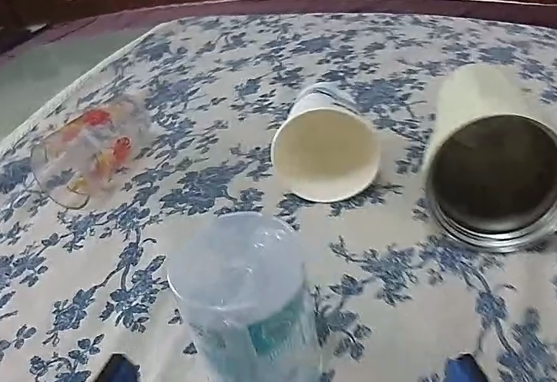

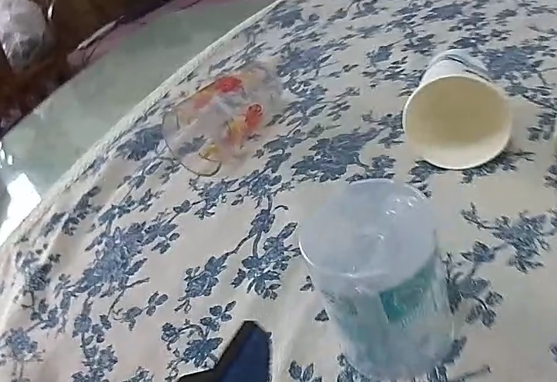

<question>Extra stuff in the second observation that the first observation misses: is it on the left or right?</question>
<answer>Left.</answer>
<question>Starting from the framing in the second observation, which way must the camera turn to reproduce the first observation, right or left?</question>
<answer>Right.</answer>
